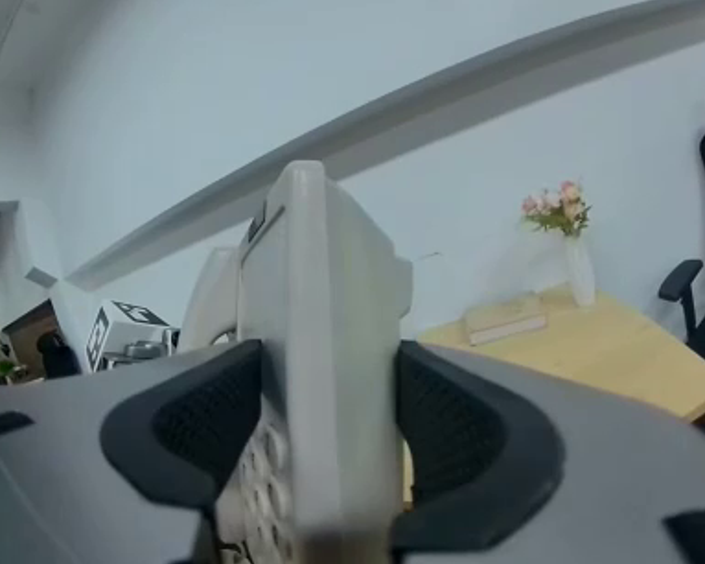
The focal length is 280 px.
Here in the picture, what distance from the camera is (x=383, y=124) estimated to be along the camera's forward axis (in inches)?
33.05

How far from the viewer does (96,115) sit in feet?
3.296

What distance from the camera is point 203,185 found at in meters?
0.913

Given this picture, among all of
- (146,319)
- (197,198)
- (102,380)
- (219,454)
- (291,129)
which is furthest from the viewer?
(197,198)

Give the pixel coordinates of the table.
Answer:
(597, 356)

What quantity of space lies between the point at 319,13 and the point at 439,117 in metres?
0.526

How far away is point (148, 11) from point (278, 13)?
869 mm

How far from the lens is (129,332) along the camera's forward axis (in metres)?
0.222

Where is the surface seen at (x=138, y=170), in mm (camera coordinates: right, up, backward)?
(-979, 458, -995)

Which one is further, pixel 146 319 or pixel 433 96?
pixel 433 96

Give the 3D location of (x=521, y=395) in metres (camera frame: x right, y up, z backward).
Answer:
(0.042, -0.030, -0.065)

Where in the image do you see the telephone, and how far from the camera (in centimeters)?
[310, 371], 8.1 centimeters

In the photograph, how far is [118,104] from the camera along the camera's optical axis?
0.938 meters

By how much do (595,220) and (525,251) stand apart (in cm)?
27.0

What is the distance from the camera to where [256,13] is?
655 millimetres

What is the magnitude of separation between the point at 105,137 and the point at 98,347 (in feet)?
5.076

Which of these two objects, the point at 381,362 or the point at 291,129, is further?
the point at 291,129

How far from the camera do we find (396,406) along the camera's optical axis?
10.4cm

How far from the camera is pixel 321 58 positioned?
664mm
